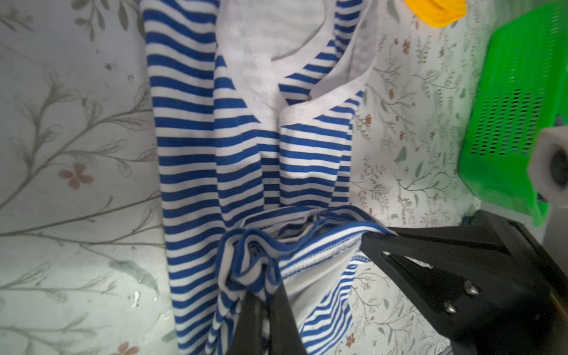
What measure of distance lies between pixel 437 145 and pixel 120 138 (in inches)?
16.27

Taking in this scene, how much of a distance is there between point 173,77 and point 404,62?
0.27m

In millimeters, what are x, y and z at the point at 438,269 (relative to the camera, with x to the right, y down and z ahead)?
(118, 60, 137)

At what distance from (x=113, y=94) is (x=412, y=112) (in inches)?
12.73

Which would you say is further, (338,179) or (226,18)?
(338,179)

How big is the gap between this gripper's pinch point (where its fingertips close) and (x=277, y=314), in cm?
2.8

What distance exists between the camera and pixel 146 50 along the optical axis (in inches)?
4.00

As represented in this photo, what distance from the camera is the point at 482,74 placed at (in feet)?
1.28

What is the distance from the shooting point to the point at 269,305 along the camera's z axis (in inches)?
2.86

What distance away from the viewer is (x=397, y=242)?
14.0 centimetres

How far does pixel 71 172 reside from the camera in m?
0.10

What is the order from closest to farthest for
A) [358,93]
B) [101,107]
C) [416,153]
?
[101,107]
[358,93]
[416,153]

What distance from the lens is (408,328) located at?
0.34 m

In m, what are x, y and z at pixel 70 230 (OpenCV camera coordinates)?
(-0.100, 0.026, 0.101)

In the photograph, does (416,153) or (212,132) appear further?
(416,153)

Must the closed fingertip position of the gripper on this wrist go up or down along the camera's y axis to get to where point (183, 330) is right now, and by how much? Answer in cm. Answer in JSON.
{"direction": "down", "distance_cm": 4.5}

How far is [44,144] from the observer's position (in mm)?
93

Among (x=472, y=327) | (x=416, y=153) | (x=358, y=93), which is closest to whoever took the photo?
(x=472, y=327)

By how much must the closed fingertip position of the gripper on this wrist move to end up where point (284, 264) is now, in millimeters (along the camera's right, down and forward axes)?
(9, -9, 7)

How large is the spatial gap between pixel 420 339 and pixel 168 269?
488 millimetres

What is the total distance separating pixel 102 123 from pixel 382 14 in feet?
0.88

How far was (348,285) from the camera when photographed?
0.20 m

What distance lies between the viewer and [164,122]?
110 mm

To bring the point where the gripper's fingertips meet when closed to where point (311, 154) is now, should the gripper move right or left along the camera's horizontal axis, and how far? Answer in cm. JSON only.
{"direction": "right", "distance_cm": 3.4}

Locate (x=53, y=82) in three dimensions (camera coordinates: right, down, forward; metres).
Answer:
(-0.099, -0.041, 0.092)

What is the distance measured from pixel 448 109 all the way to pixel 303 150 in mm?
339

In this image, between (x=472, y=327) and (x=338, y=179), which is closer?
(x=472, y=327)
